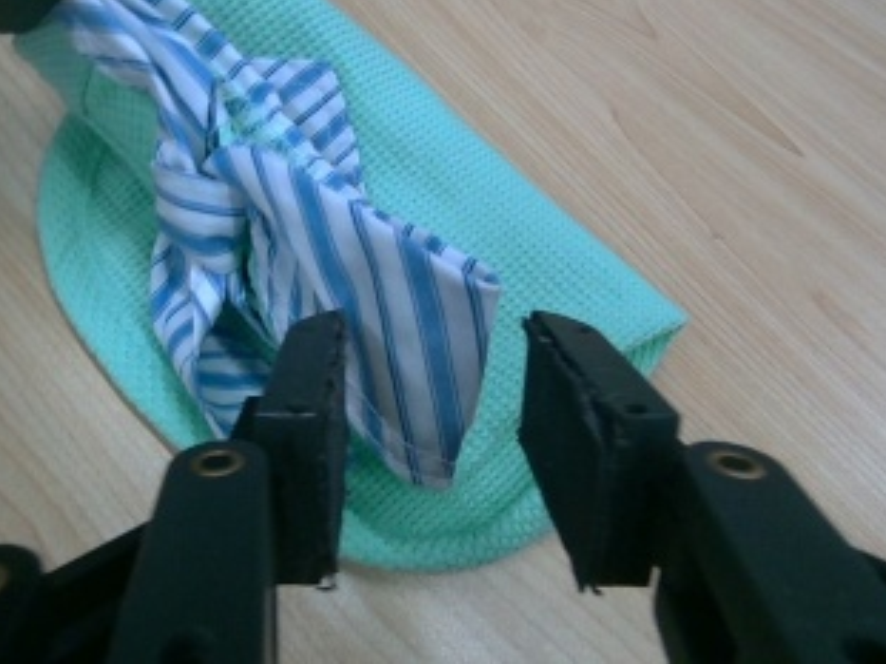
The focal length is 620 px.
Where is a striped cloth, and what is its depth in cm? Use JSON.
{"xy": [277, 246], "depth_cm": 10.6}
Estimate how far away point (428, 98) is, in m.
0.180
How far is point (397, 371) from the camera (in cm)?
9.6
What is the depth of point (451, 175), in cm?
17.3
